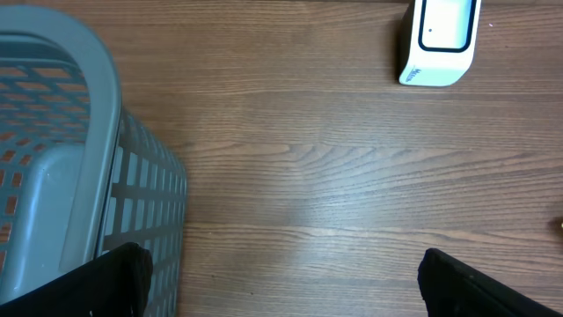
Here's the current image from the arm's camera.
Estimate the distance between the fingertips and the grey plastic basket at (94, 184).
117 millimeters

